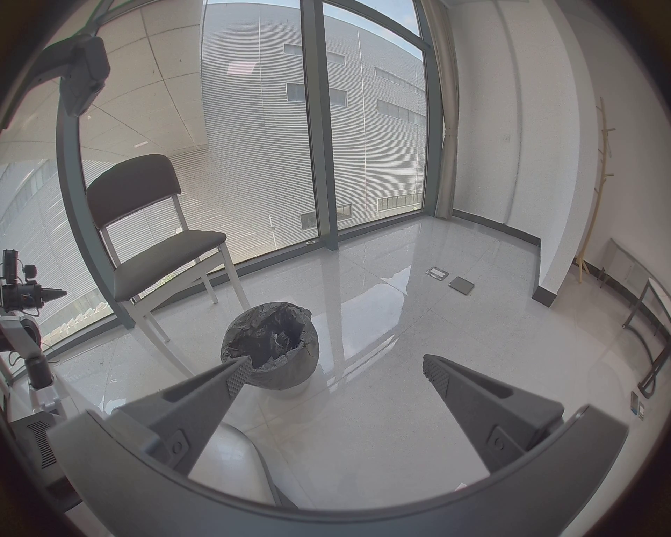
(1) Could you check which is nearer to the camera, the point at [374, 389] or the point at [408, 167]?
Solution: point at [374, 389]
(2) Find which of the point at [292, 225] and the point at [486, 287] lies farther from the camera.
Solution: point at [292, 225]
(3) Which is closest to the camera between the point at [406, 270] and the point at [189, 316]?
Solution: point at [189, 316]
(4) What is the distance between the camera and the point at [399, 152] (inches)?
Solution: 60.8
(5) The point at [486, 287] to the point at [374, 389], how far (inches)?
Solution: 34.9
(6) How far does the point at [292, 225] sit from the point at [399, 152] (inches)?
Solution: 51.1
